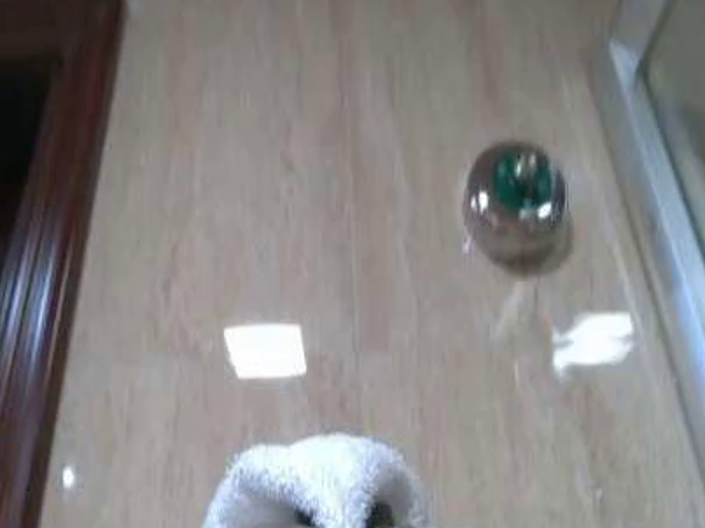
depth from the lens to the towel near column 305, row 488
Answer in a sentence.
The towel near column 305, row 488 appears at a camera distance of 18.1 cm.
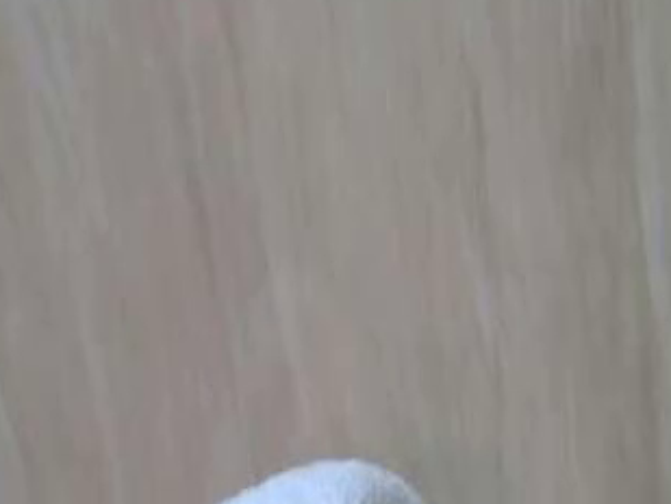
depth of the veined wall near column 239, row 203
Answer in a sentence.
The veined wall near column 239, row 203 appears at a camera distance of 24.9 cm.
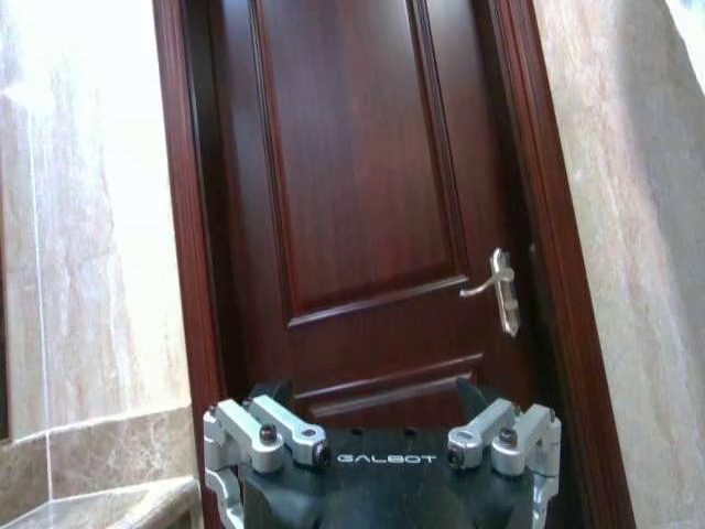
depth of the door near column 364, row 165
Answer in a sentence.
The door near column 364, row 165 appears at a camera distance of 88.4 cm.
